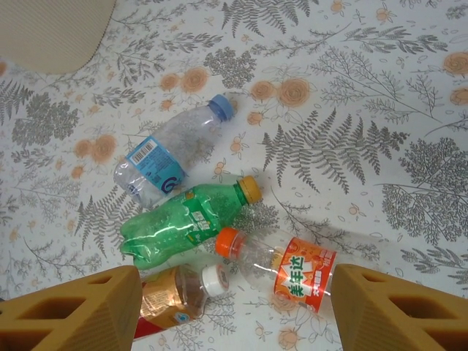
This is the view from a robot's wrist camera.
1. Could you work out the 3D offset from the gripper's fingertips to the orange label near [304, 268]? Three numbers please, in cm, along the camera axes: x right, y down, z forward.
(5.9, 4.6, 15.2)
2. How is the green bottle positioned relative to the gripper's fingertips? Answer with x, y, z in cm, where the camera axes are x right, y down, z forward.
(-4.2, 0.8, 20.4)
